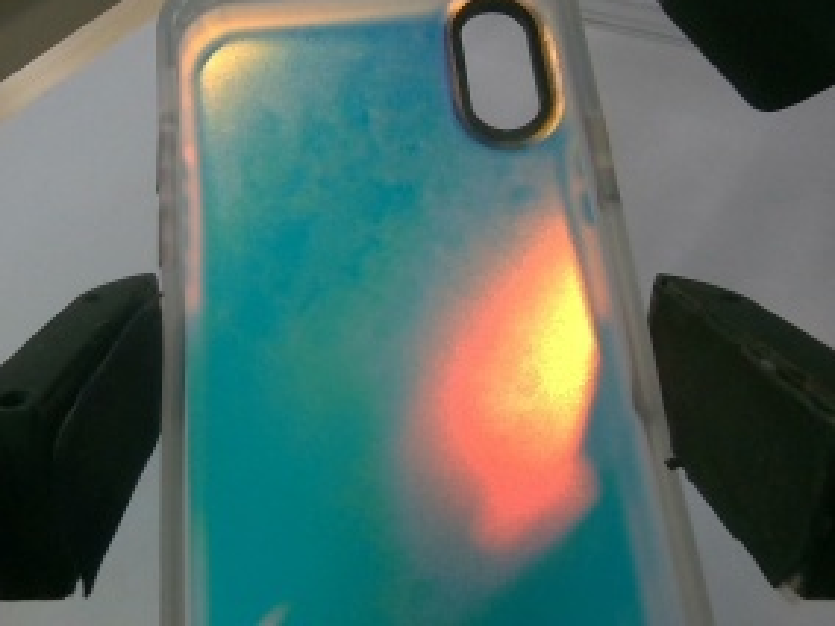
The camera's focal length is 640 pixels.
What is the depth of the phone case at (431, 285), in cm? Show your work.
Actual span ~ 6.4 cm
Edge pixels: (166, 287), (631, 284)
Apparent span = sqrt((631 - 166)**2 + (287 - 284)**2) = 465 px
Depth = focal length * actual span / apparent span = 640 * 6.4 / 465 = 8.8 cm
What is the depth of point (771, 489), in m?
0.069
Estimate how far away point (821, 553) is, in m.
0.064
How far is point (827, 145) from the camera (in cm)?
20.0
